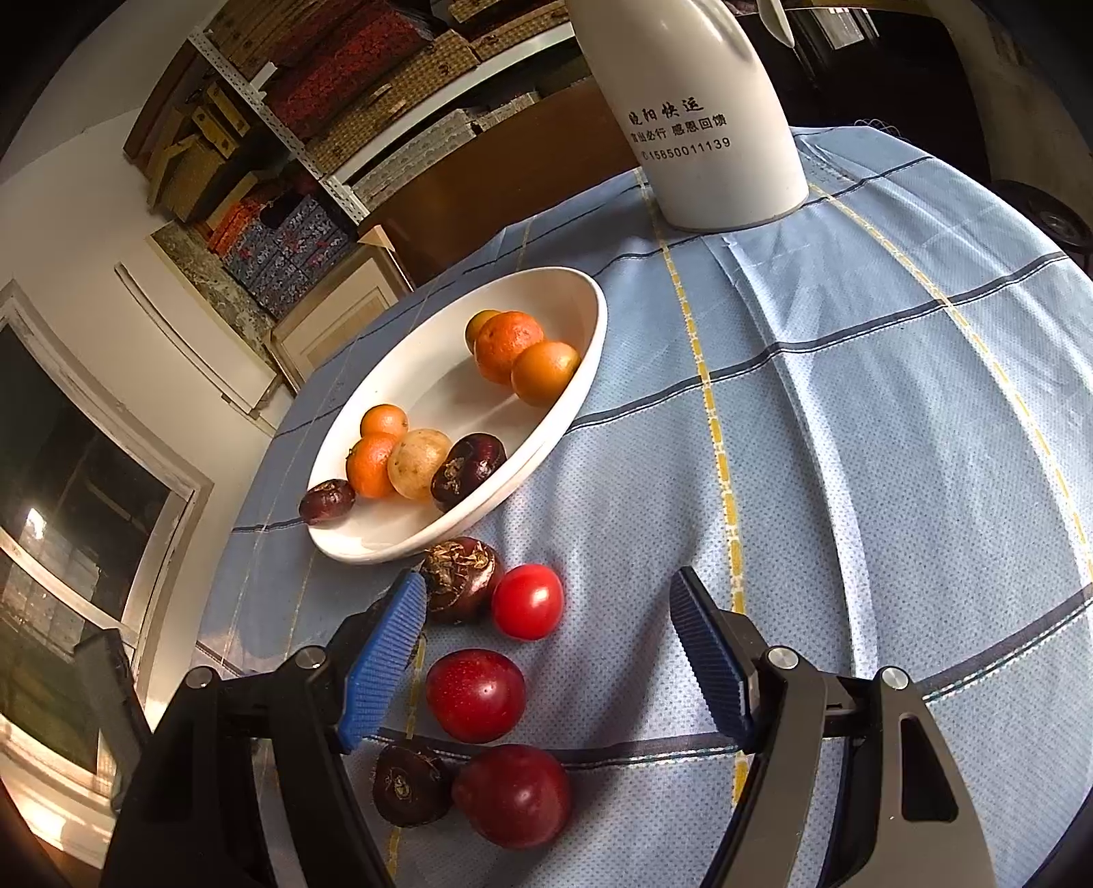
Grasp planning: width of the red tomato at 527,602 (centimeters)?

Best guess: 2.9 centimeters.

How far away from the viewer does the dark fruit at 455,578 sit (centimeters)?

Depth: 18.0 centimeters.

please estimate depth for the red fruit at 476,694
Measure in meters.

Looks like 0.133 meters.

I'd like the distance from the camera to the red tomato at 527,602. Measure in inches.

It's 6.2 inches away.

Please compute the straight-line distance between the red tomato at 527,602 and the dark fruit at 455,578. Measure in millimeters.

About 40 millimeters.

